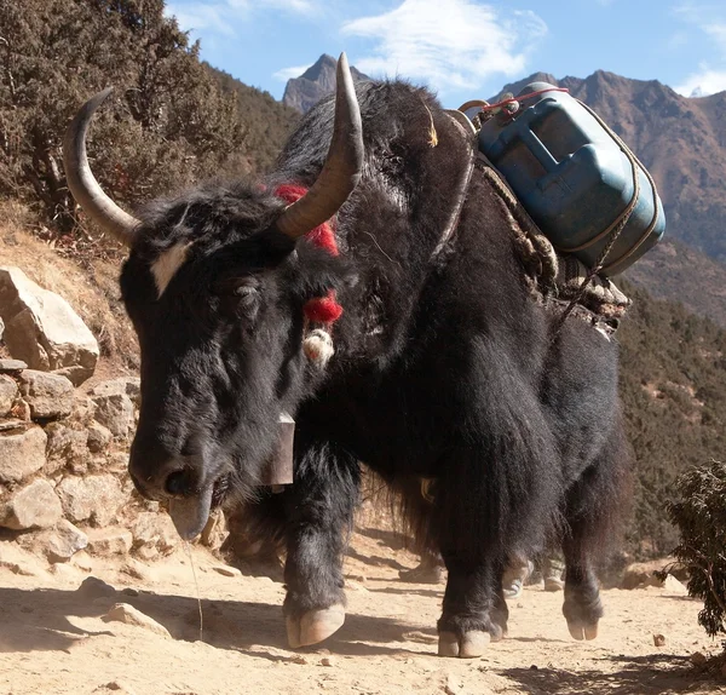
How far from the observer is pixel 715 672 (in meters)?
3.45

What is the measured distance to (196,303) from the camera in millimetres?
2854

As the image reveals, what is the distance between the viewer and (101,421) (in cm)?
500

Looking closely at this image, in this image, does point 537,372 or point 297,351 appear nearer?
point 297,351

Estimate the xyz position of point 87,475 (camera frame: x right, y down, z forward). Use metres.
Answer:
(-1.42, 0.66, 4.82)

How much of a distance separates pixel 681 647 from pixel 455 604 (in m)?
1.44

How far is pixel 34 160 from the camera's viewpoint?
8.26m

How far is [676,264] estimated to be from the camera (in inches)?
2158

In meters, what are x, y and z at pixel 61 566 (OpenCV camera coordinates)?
(-1.41, 1.02, 4.38)

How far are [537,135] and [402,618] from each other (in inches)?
97.4

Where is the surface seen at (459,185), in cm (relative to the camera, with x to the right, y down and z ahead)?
(38, -64, 368)

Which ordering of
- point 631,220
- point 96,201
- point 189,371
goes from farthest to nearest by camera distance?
1. point 631,220
2. point 96,201
3. point 189,371

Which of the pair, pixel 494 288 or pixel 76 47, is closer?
pixel 494 288

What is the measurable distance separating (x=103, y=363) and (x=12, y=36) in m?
3.95

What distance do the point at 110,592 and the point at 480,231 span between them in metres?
2.17

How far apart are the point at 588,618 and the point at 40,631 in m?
2.79

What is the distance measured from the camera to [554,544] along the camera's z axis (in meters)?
4.50

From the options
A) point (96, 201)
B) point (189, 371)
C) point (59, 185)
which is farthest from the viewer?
point (59, 185)

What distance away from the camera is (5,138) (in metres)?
7.93

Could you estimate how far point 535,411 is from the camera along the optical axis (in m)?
3.65

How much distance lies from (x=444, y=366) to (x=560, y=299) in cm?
80

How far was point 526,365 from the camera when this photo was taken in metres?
3.69
